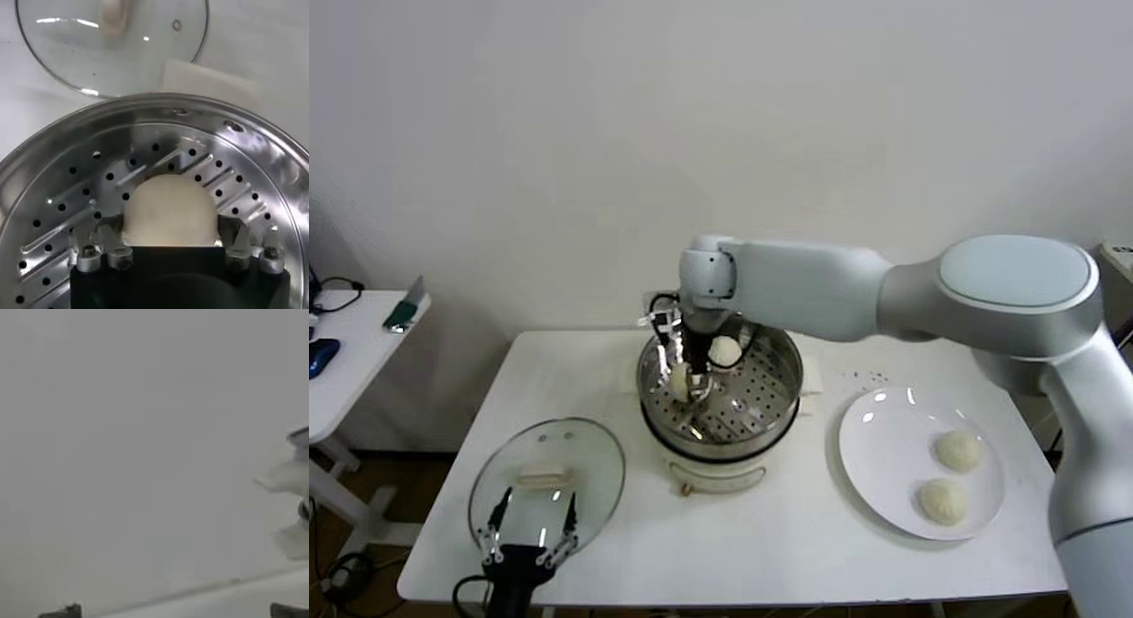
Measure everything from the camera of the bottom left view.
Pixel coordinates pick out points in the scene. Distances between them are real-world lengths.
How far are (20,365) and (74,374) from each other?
0.08 meters

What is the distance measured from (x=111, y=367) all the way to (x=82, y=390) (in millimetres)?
54

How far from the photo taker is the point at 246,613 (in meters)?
0.60

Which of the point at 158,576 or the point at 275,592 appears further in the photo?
the point at 158,576

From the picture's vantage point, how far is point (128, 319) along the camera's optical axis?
0.70 m

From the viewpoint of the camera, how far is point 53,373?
71.5 centimetres

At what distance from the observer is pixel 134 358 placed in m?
0.71

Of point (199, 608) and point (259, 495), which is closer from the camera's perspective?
point (199, 608)

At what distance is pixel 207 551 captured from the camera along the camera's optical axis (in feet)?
2.37

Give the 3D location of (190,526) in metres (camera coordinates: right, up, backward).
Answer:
(0.055, -0.097, -0.722)

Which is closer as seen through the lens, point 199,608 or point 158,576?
point 199,608

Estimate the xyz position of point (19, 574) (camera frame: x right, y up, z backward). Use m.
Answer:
(-0.215, -0.176, -0.740)

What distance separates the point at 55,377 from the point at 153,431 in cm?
16.6

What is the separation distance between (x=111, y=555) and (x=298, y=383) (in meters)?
0.38

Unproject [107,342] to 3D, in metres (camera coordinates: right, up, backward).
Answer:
(-0.069, 0.174, -0.708)

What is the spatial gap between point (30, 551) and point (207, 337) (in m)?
0.42

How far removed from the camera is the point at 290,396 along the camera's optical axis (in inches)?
27.61

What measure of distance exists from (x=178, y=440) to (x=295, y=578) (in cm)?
26.5

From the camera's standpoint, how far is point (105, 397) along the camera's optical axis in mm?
714

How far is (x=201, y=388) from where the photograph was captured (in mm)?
707

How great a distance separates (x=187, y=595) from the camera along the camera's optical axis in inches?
28.65
